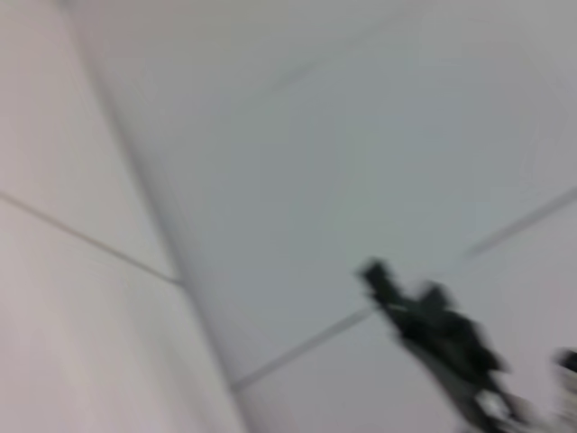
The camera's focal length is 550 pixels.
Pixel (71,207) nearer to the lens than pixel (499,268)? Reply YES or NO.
YES

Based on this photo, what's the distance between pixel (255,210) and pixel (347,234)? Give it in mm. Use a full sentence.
Taking depth into account, pixel (255,210) and pixel (347,234) are 131 mm apart.

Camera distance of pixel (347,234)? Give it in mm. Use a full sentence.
Measured from the camera, pixel (347,234) is 724 mm away.

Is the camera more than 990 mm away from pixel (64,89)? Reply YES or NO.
NO

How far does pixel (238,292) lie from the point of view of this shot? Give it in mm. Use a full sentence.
Seen from the camera, pixel (238,292) lies at a depth of 728 mm.

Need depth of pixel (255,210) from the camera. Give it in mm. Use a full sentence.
The camera is separated from pixel (255,210) by 756 mm.

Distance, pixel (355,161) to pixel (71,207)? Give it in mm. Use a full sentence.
distance from pixel (355,161) to pixel (71,207) is roughly 376 mm

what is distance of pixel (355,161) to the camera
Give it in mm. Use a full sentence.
From where the picture was taken, pixel (355,161) is about 752 mm away.

